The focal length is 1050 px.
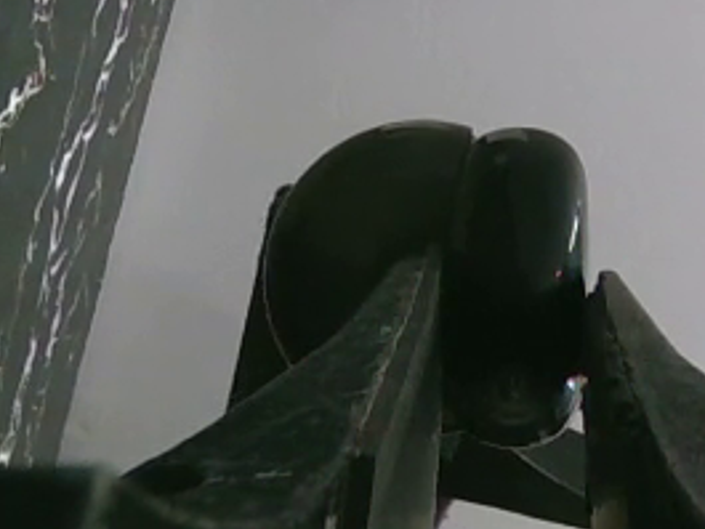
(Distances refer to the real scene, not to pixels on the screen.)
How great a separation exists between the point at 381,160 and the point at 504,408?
0.045m

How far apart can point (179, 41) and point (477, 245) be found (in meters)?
0.604

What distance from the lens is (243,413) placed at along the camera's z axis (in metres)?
0.097

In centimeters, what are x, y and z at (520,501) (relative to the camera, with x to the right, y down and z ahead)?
(4.0, 5.5, 24.9)

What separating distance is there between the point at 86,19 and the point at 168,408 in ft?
1.055

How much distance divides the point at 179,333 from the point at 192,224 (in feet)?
0.247

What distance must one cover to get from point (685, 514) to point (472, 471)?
0.183m

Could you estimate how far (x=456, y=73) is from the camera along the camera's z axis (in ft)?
2.333

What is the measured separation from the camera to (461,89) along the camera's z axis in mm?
713

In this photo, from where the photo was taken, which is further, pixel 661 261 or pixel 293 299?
pixel 661 261

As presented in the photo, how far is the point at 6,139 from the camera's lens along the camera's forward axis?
464 millimetres

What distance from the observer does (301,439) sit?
0.290 ft

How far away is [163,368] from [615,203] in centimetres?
33.1

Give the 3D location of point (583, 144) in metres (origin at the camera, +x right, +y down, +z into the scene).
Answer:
(0.161, -0.083, 0.713)

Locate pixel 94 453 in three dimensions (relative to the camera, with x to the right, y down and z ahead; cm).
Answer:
(-17.2, 12.7, 76.5)

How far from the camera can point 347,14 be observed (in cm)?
70.9

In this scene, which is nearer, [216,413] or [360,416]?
[360,416]

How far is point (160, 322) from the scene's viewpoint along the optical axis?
2.449ft

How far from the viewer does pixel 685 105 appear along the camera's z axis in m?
0.705

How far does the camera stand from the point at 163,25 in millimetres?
672

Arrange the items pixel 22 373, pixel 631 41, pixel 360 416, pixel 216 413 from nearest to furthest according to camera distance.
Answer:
1. pixel 360 416
2. pixel 22 373
3. pixel 631 41
4. pixel 216 413

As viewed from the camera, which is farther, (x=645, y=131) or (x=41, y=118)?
(x=645, y=131)

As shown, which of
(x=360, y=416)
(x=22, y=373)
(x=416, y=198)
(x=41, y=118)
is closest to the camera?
(x=360, y=416)
